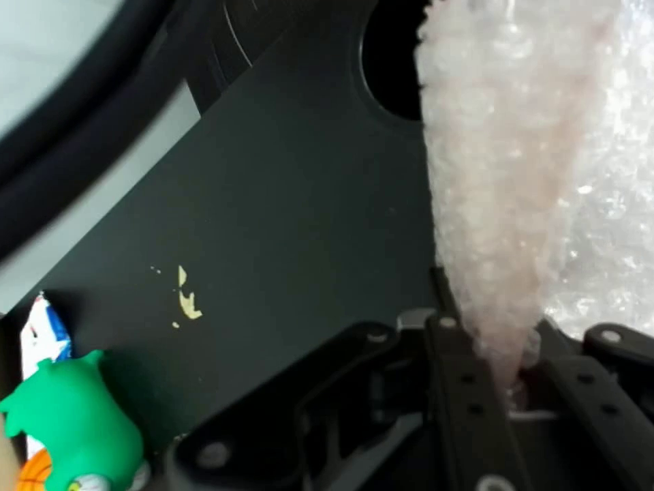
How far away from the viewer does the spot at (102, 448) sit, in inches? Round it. It's 15 inches away.
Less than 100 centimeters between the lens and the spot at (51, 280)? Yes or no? yes
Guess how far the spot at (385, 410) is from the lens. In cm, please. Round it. Roughly 12 centimeters from the viewpoint.
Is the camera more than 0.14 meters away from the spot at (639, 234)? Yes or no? yes
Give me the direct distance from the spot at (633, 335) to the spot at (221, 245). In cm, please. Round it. 28 centimeters or so.
